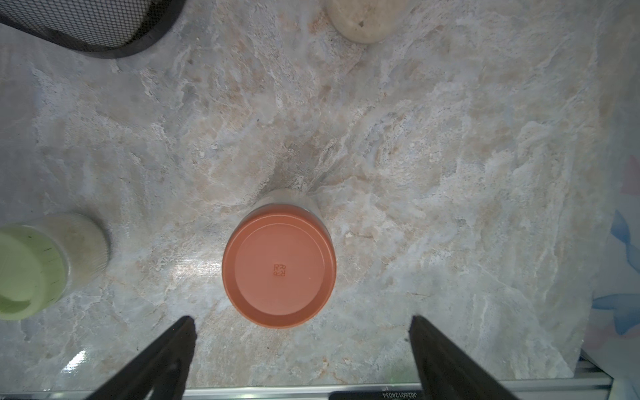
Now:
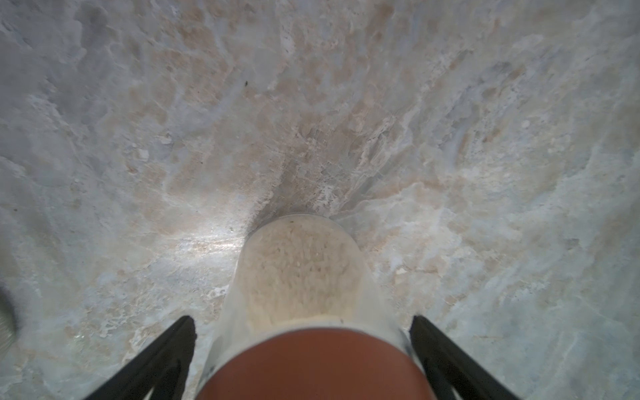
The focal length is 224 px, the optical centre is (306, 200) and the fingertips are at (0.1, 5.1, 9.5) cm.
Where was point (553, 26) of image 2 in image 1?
[416, 95]
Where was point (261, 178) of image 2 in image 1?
[263, 170]
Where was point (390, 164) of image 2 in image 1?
[336, 165]
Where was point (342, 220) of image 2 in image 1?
[309, 198]
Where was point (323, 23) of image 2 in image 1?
[297, 93]
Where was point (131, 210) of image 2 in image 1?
[189, 185]
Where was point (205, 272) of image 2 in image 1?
[226, 227]
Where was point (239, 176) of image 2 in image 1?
[251, 168]
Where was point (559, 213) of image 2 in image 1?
[446, 200]
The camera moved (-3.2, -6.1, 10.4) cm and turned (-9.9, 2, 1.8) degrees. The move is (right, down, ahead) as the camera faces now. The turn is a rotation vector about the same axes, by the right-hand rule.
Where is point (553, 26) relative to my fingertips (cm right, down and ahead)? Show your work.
In image 1: (416, 95)
Lens distortion: small
With the camera's turn undone = (416, 95) rotated by (9.9, -2, -1.8) degrees = (413, 42)
Parallax in x = 413 − 553 = -140 px
Pixels from centre = 413 − 306 = 107 px
Depth = (focal length × move right − pixels from centre × move ahead) / parallax = (224 × (-3.2) − 107 × 10.4) / (-140) = (-716.8 − 1112.8) / (-140) = -1829.6 / (-140) = 13.1 cm
Right of the camera ≈ 14.5 cm
Down from the camera ≈ -9.4 cm
From the fingertips = (right, down, depth) − fingertips = (14.5, -9.4, 13.1) − (0.1, 5.1, 9.5) = (14.4, -14.5, 3.6) cm
Between the fingers? no
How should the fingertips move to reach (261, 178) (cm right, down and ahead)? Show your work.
In image 1: (263, 170)
Lens distortion: small
With the camera's turn undone = (263, 170) rotated by (9.9, -2, -1.8) degrees = (251, 130)
Parallax in y = 130 − 178 = -48 px
Pixels from centre = 130 − 200 = -70 px
Depth = (focal length × move down − pixels from centre × move ahead) / parallax = (224 × (-6.1) − (-70) × 10.4) / (-48) = (-1366.4 − (-728)) / (-48) = -638.4 / (-48) = 13.3 cm
Right of the camera = (x − centre x) × depth / focal length = (261 − 306) × 13.3 / 224 = -2.7 cm
Down from the camera = (y − centre y) × depth / focal length = (178 − 200) × 13.3 / 224 = -1.3 cm
From the fingertips = (right, down, depth) − fingertips = (-2.7, -1.3, 13.3) − (0.1, 5.1, 9.5) = (-2.8, -6.4, 3.8) cm
Between the fingers? no
